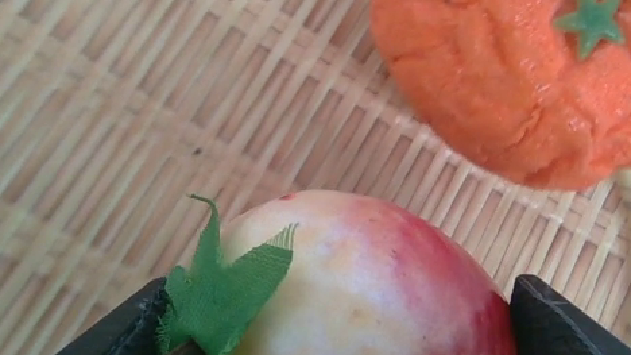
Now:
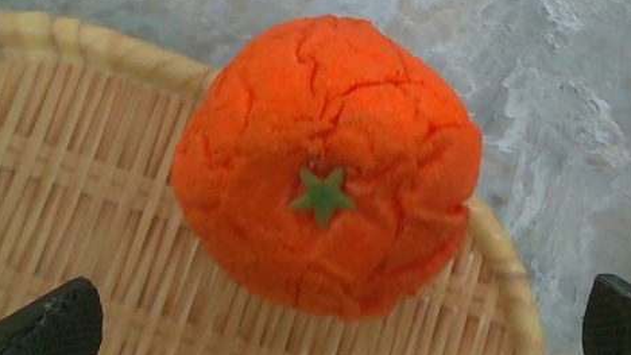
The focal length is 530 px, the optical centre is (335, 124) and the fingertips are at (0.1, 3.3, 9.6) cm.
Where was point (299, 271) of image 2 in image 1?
[553, 97]
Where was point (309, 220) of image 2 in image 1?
[569, 44]
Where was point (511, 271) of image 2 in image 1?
out of view
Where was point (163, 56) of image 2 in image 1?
out of view
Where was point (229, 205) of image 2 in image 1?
[495, 1]
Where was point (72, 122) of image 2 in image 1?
out of view
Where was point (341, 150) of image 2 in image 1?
out of view
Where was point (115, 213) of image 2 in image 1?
[241, 44]
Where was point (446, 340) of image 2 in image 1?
[559, 262]
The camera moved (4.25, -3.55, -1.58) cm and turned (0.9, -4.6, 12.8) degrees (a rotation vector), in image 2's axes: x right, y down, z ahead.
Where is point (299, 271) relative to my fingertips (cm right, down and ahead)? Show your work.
Match in image 1: (553, 97)
Lens distortion: small
With the camera's turn undone = (553, 97) rotated by (-0.9, 4.6, -12.8) degrees = (593, 50)
Shift in x = 593 − 299 = 294 px
Pixels from centre = 593 − 335 = 258 px
Depth = (focal length × move right − pixels from centre × move ahead) / shift = (530 × 4.25 − 258 × (-1.58)) / 294 = (2252.5 − (-407.64)) / 294 = 2660.14 / 294 = 9.0 cm
Right of the camera = (x − centre x) × depth / focal length = (299 − 335) × 9.0 / 530 = -0.6 cm
Down from the camera = (y − centre y) × depth / focal length = (271 − 124) × 9.0 / 530 = 2.5 cm
From the fingertips = (right, down, depth) − fingertips = (-0.6, 2.5, 9.0) − (0.1, 3.3, 9.6) = (-0.7, -0.8, -0.6) cm
Between the fingers? yes
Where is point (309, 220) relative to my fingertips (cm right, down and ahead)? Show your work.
Match in image 1: (569, 44)
Lens distortion: small
With the camera's turn undone = (569, 44) rotated by (-0.9, 4.6, -12.8) degrees = (597, -7)
Shift in x = 597 − 309 = 288 px
Pixels from centre = 597 − 335 = 262 px
Depth = (focal length × move right − pixels from centre × move ahead) / shift = (530 × 4.25 − 262 × (-1.58)) / 288 = (2252.5 − (-413.96)) / 288 = 2666.46 / 288 = 9.3 cm
Right of the camera = (x − centre x) × depth / focal length = (309 − 335) × 9.3 / 530 = -0.5 cm
Down from the camera = (y − centre y) × depth / focal length = (220 − 124) × 9.3 / 530 = 1.7 cm
From the fingertips = (right, down, depth) − fingertips = (-0.5, 1.7, 9.3) − (0.1, 3.3, 9.6) = (-0.6, -1.6, -0.3) cm
Between the fingers? maybe
